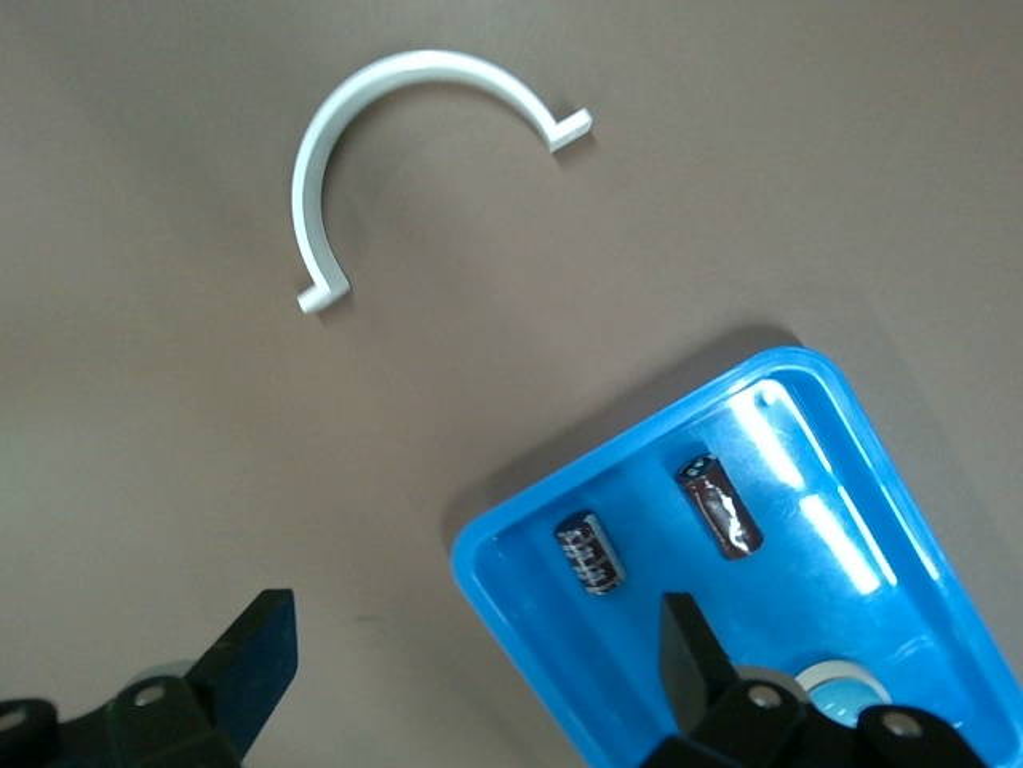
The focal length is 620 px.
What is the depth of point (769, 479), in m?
0.395
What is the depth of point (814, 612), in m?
0.412
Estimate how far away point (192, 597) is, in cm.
45.0
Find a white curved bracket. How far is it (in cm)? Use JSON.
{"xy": [400, 71], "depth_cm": 33.9}
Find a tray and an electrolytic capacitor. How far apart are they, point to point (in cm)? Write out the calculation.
Tray: at (851, 580), depth: about 40.5 cm
Electrolytic capacitor: at (705, 480), depth: about 37.0 cm
Gap across the image: about 12.9 cm
Depth gap = 40.5 - 37.0 = 3.5 cm
Straight-line distance = sqrt(gap across the image^2 + depth gap^2) = sqrt(12.9^2 + 3.5^2) = 13.4 cm
